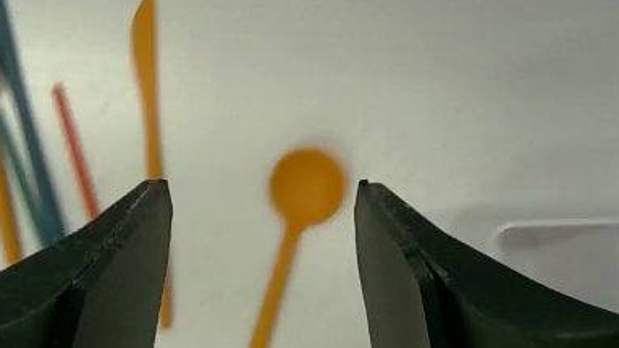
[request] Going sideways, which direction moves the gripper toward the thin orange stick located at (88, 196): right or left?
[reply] left
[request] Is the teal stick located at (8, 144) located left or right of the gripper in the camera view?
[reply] left
